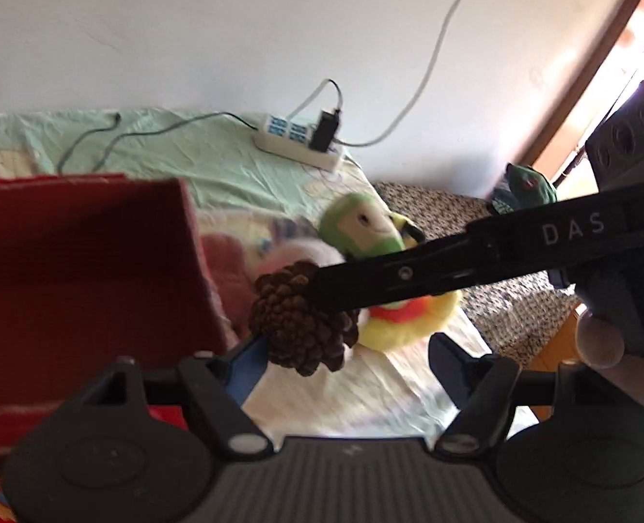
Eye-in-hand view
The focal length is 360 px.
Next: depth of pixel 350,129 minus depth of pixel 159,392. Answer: By about 30.0 inches.
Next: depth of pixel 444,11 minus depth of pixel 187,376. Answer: By about 22.6 inches.
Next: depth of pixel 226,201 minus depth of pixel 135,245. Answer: By about 6.7 inches.
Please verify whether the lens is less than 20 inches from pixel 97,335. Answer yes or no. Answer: Yes
